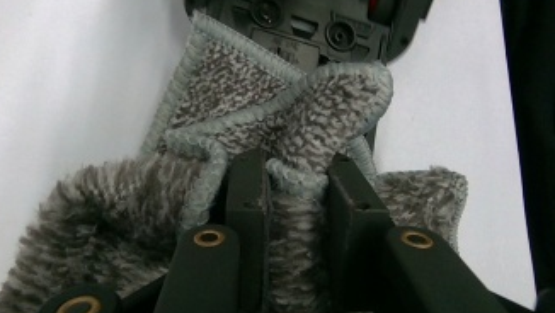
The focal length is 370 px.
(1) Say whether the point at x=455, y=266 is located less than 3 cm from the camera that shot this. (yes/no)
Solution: No.
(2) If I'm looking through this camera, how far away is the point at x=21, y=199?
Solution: Approx. 13.1 cm.
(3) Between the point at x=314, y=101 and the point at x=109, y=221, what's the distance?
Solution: Approx. 6.2 cm.
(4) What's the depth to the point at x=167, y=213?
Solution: Approx. 9.1 cm.
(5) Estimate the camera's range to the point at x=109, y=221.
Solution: Approx. 9.4 cm.
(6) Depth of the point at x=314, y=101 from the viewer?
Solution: Approx. 9.7 cm.
